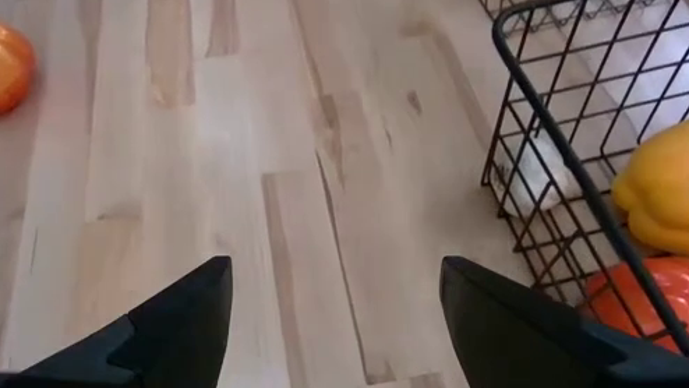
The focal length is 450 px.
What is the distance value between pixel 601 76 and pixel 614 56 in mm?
25

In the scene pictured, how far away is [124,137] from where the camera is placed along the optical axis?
0.35 metres

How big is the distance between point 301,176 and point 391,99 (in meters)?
0.10

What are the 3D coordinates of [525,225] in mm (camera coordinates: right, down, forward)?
(110, 19, 287)

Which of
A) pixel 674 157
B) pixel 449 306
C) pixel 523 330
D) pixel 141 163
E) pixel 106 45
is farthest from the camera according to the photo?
pixel 106 45

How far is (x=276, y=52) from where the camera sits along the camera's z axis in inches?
15.49

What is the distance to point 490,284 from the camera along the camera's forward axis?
91 millimetres

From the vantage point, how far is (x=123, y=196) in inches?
12.70

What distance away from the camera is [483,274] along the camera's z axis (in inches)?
3.81

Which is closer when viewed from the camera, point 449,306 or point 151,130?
point 449,306

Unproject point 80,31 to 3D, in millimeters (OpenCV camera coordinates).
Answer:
(-249, -153, 410)

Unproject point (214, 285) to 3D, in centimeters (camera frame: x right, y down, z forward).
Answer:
(-2.5, 1.8, 8.6)

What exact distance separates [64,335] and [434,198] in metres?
0.26

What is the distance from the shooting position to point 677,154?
26.2 cm

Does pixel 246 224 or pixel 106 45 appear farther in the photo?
pixel 106 45

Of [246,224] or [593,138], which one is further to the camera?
[593,138]

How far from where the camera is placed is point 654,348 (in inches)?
2.68

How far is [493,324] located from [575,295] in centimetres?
23.4

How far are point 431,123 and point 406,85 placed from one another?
4.1 centimetres

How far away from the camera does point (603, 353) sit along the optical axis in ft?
0.21

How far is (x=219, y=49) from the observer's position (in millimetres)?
396

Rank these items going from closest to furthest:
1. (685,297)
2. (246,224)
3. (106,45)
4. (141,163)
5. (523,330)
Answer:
(523,330), (685,297), (246,224), (141,163), (106,45)

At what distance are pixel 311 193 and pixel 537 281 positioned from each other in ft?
0.51
